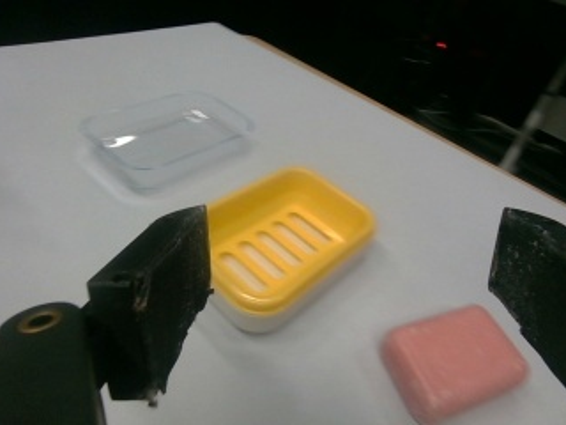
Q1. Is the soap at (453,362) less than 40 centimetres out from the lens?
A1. Yes.

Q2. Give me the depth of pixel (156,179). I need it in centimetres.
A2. It's about 33.9 centimetres away.

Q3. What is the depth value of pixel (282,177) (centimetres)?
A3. The camera is 31.2 centimetres from pixel (282,177).

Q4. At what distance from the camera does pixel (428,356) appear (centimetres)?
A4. Around 21.2 centimetres.

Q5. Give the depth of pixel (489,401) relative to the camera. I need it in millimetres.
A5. Roughly 226 millimetres.

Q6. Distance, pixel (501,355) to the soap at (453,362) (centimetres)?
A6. Around 3.3 centimetres.

